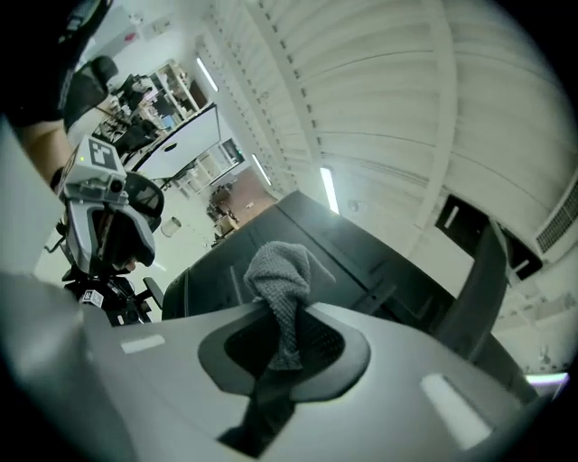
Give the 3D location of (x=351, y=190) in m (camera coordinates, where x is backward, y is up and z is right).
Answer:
(-2.024, 0.635, 1.001)

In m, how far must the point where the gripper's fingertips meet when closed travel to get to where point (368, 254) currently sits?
0.259

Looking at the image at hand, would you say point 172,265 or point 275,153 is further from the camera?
point 275,153

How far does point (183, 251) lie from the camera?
2.180 m

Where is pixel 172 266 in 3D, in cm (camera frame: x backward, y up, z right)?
(-169.6, -56.0, -181.1)

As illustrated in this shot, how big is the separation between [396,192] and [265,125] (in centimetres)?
299.8

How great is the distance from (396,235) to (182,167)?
3155 mm

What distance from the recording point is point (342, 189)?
7.234 feet

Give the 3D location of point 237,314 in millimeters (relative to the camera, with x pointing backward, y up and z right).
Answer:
(-72, -51, -31)

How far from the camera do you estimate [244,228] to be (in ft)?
1.697

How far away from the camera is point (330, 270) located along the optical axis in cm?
28.8

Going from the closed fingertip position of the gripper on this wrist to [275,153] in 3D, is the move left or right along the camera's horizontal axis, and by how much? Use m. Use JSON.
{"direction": "left", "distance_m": 0.329}

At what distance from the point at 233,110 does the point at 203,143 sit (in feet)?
11.005

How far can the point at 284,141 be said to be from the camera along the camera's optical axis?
2720mm

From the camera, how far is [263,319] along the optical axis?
0.250 feet

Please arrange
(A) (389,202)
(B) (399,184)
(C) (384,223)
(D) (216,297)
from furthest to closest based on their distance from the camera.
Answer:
(C) (384,223) > (A) (389,202) > (B) (399,184) > (D) (216,297)

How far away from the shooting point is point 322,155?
80.65 inches

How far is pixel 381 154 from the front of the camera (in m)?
1.202

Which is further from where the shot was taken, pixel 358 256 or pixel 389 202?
pixel 389 202

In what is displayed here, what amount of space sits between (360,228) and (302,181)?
3.233m

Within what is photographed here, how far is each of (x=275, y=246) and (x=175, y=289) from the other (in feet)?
1.871

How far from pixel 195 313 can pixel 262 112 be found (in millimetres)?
3621

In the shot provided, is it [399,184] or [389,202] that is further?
[389,202]

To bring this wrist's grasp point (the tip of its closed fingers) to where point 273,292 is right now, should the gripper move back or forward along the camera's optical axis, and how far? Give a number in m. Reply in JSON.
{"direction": "back", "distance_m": 0.022}

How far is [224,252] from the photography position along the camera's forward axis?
470 mm

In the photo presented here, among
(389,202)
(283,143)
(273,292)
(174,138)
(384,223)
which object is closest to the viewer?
(273,292)

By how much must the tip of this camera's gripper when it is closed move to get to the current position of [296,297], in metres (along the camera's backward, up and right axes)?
(0.017, 0.006, 0.012)
